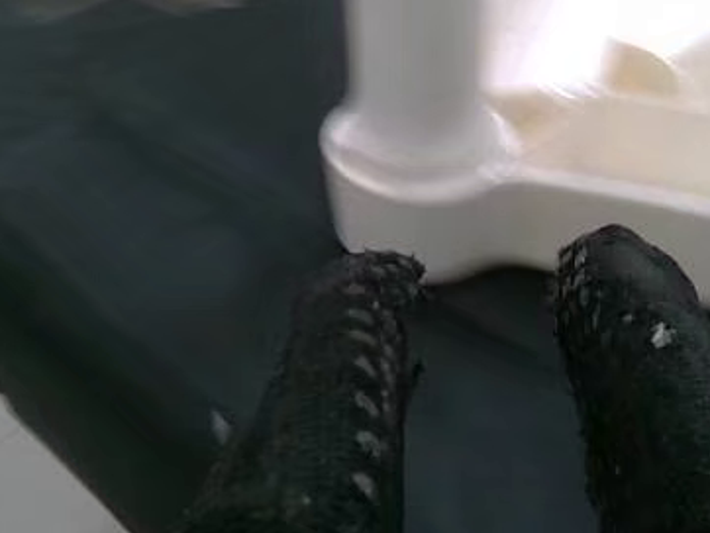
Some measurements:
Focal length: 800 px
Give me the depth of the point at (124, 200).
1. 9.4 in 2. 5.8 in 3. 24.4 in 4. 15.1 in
1
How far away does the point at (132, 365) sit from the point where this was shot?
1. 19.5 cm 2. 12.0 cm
1
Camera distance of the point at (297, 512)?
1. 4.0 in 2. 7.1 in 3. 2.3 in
3
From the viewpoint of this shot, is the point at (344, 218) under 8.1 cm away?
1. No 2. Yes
1
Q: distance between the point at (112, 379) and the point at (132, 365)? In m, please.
0.006 m
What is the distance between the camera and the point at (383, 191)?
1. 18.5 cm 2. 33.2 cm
1
